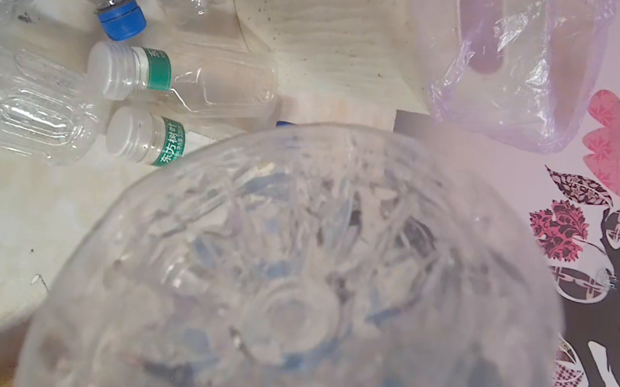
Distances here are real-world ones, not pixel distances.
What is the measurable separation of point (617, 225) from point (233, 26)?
0.582 meters

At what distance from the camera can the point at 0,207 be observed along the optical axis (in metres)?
0.308

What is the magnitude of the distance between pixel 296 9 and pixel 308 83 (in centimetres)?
8.6

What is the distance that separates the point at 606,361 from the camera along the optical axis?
60.5cm

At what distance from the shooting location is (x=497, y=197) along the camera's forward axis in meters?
0.686

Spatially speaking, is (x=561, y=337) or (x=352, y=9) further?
(x=561, y=337)

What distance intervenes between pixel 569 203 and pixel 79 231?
0.644 m

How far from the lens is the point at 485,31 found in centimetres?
26.6

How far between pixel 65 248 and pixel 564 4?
0.529 m

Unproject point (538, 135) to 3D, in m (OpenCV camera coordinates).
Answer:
(0.170, -0.042, 0.307)

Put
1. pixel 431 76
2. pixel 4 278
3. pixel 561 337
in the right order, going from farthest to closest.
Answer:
pixel 561 337, pixel 4 278, pixel 431 76

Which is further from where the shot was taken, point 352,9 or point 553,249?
point 553,249

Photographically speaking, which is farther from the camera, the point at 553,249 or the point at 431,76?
the point at 553,249

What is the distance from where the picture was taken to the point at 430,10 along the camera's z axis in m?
0.281

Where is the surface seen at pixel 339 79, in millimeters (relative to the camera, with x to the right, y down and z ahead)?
(29, -105, 401)

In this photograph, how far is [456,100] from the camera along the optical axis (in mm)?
310

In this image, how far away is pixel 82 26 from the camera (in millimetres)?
322

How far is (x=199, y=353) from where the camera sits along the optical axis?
3.06 inches

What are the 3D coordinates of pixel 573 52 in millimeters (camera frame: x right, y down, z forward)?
(275, -138, 421)

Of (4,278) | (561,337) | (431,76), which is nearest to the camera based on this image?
(431,76)

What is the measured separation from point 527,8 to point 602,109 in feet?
1.576

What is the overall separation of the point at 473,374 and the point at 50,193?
346 millimetres

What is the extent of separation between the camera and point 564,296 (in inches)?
25.09
